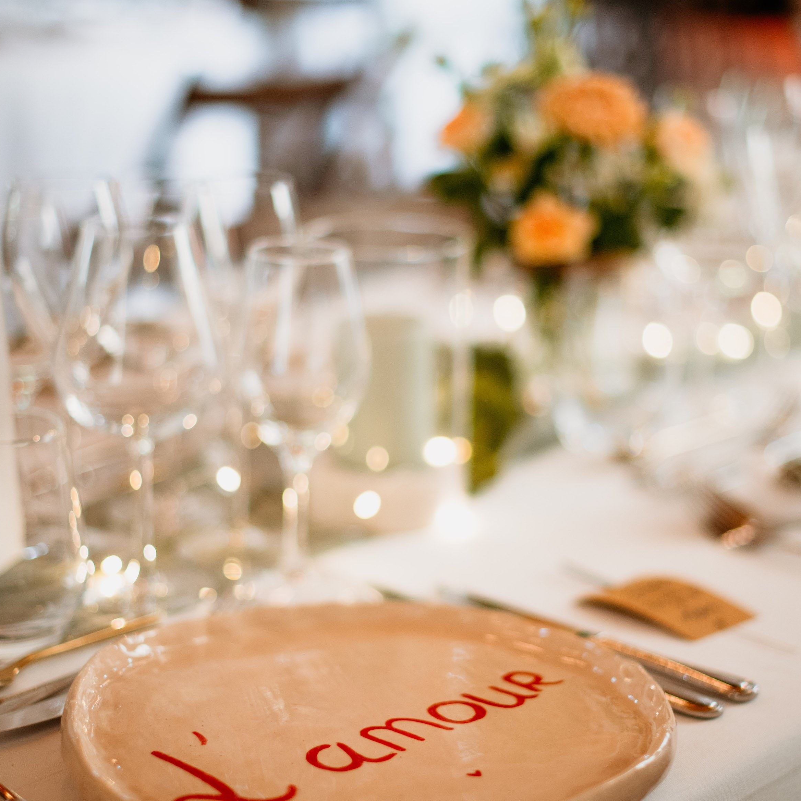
Work out how far the surface at (266, 775) is from the camera's viewpoint. Roughly is fine. 62 cm
In three-dimensional space, how far apart are the wine glass at (223, 282) and the ceramic plate at (359, 743)? Roughly is fine. 32 cm
Report the point-to-point distance between the surface at (206, 754) and the surface at (266, 775). Roughly is fine. 3 cm
Camera distance of the wine glass at (223, 282)? Roughly is fine. 87 cm
Find which of the surface at (330, 496) and the ceramic plate at (359, 743) lies farther from the camera. the surface at (330, 496)
The surface at (383, 742) — depth? Roughly is fine. 65 cm
How far is the surface at (206, 754) from where the picture was taken? Roughly is fine. 63 cm
How far is it from the surface at (330, 496) over to the surface at (383, 742)? Roughly is fine. 31 cm
